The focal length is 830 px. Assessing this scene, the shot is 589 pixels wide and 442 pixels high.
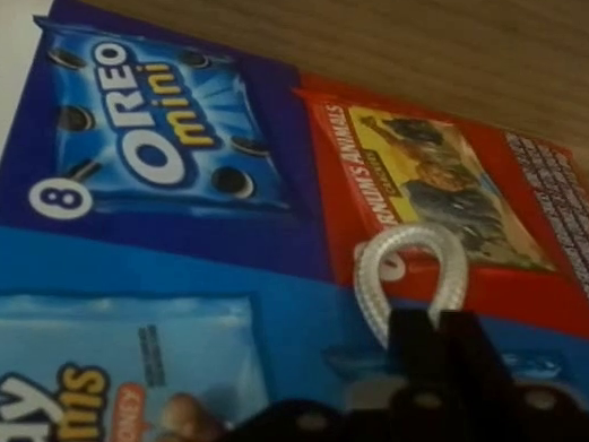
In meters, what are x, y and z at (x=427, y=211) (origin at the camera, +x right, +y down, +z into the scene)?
(0.039, -0.003, 0.243)

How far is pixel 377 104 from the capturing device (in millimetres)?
297

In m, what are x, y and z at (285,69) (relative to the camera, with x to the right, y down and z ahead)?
(-0.003, -0.053, 0.293)

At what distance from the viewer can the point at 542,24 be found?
0.951 feet

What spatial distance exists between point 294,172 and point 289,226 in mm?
28

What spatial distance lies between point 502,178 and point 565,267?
0.046 m

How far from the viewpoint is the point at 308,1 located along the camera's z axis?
282 mm

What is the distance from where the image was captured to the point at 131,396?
148 mm

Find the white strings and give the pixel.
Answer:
(409, 233)

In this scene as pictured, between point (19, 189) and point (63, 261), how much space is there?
25 millimetres

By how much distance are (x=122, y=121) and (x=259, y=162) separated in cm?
3.9

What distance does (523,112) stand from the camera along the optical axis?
0.313 metres

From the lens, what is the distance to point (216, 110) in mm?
249

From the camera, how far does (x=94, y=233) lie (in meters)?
0.181

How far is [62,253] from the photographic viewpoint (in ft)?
0.563

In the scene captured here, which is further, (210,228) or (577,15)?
(577,15)

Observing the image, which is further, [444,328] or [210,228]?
[210,228]

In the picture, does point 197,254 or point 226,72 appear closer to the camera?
point 197,254
